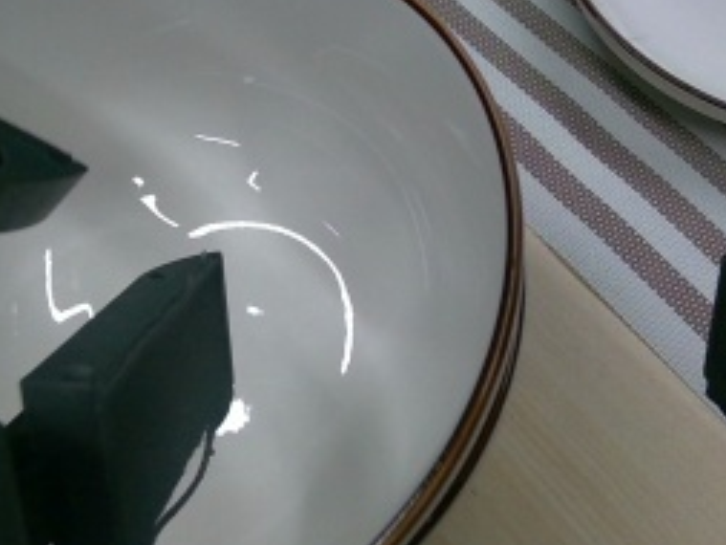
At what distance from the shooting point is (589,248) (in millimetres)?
205

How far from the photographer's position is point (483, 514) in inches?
7.13

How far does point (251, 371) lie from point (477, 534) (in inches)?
3.20

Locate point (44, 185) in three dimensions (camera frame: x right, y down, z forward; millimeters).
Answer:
(-45, -13, 91)

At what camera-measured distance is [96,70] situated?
13.1 centimetres

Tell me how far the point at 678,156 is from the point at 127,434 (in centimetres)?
20.9

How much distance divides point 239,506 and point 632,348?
128 millimetres

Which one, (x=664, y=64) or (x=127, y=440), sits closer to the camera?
(x=127, y=440)

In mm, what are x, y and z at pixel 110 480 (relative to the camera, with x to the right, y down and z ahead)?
(-25, 20, 64)

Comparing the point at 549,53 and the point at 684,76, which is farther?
the point at 549,53

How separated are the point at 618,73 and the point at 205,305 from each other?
0.677ft

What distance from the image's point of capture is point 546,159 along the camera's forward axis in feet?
0.719

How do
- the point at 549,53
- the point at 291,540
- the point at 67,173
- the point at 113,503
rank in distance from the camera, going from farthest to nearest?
the point at 549,53, the point at 291,540, the point at 67,173, the point at 113,503

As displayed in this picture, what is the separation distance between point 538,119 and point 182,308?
18.4 centimetres

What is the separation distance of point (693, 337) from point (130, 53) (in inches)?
6.95

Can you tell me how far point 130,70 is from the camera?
5.22 inches

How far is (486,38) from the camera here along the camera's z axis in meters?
0.241

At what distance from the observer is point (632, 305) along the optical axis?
19.7 cm

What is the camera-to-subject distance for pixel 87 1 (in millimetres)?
117

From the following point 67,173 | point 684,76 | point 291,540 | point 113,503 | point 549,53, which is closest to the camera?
point 113,503

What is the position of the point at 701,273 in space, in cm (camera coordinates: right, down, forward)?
(11.2, 0.1, 19.7)

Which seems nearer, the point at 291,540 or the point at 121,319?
the point at 121,319

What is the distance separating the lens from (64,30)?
12.1 centimetres
